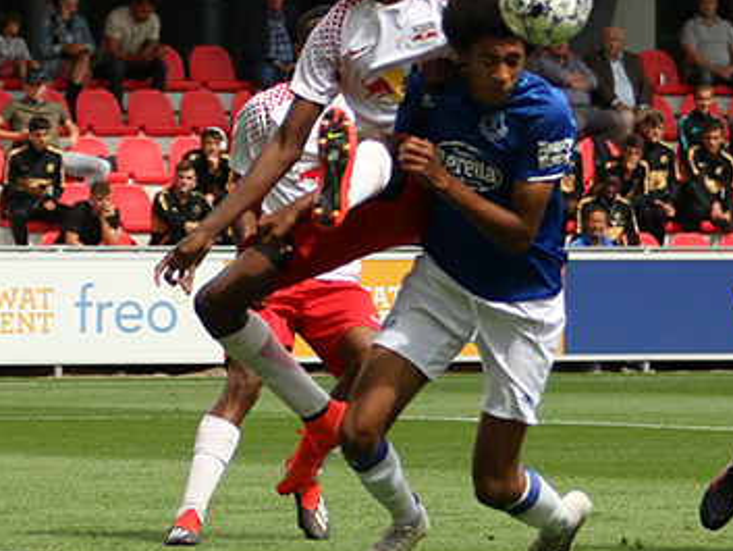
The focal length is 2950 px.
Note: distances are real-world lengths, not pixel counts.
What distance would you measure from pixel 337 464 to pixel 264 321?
4.46 meters

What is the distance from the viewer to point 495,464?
29.1 ft

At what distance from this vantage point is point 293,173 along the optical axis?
33.7 ft

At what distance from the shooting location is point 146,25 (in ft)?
107

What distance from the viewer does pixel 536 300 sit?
8834mm

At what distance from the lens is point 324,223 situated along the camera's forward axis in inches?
362

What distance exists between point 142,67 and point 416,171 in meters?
24.3

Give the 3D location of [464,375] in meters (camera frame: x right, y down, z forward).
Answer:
(0.86, 0.88, 26.25)

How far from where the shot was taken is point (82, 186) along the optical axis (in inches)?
1115

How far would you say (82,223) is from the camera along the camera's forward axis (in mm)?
26684

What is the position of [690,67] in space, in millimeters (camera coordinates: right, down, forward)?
(3775, -2425, 34612)

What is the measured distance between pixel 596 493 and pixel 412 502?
3674mm

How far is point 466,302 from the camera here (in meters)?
8.89

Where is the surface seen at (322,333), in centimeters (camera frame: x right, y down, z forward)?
(-16, 21, 1049)

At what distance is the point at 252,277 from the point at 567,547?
1.35 m

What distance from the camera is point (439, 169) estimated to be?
8.41 m
